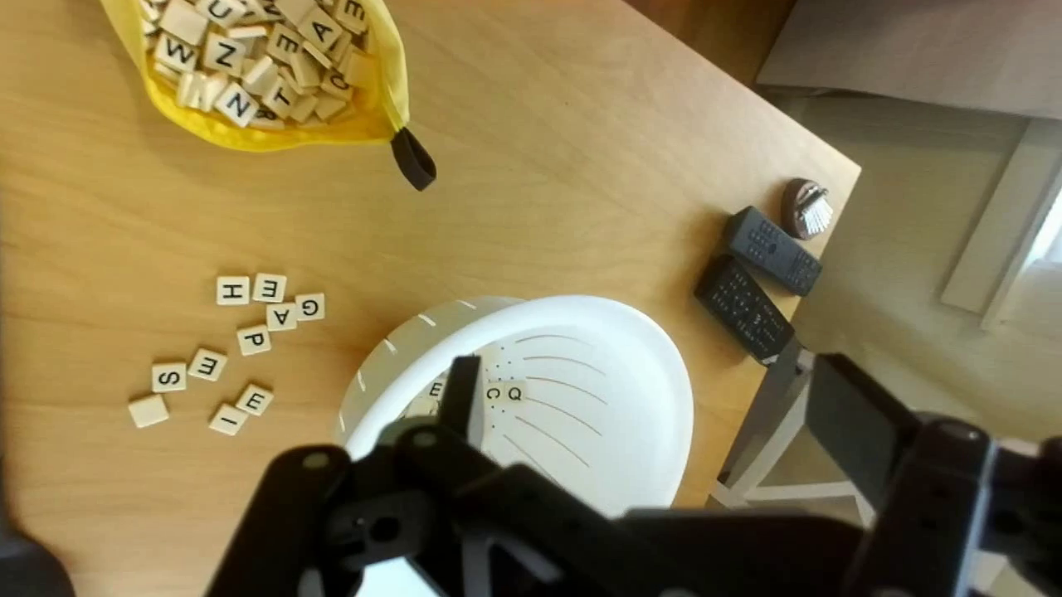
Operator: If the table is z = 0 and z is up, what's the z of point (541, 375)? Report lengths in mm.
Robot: 40 mm.
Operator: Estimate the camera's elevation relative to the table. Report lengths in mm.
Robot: 419 mm.
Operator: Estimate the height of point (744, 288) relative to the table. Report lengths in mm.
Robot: 27 mm.
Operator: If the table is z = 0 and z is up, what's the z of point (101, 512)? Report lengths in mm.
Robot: 0 mm.
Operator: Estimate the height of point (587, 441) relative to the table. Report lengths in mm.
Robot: 78 mm.
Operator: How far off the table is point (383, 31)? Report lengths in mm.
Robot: 51 mm.
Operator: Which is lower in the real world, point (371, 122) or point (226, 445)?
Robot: Point (226, 445).
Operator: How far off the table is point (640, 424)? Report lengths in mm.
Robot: 120 mm.
